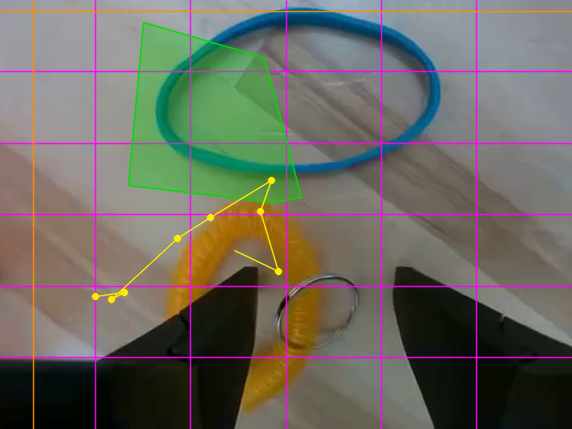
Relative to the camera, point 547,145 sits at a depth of 0.10 meters.
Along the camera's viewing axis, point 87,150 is 0.11 meters out.
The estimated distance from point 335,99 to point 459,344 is 0.06 meters.
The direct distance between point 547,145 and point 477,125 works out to 0.02 meters.
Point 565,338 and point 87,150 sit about 0.14 meters from each other.
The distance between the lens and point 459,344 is 0.07 meters.
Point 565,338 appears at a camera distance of 0.10 meters.
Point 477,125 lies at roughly 0.10 meters from the camera.
